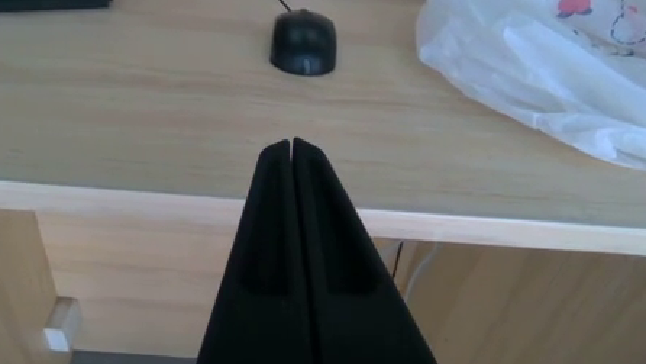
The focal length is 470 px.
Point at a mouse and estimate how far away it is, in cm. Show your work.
Pixel: (304, 47)
Opposite edges: (272, 39), (337, 46)
Apparent size = √((337 - 272)² + (46 - 39)²) = 65 px
Real size ≈ 5.1 cm
Depth = focal length × real size / apparent size = 470 × 5.1 / 65 = 36.9 cm
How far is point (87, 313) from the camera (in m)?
1.089
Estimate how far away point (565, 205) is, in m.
0.251
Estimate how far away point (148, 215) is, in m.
0.246
